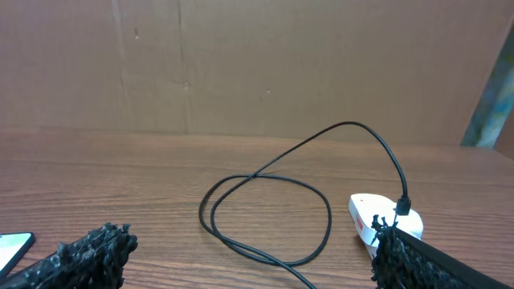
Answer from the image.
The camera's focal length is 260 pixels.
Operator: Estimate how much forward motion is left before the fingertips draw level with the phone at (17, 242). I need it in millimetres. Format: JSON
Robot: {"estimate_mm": 162}
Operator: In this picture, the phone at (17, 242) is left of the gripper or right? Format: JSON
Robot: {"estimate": "left"}
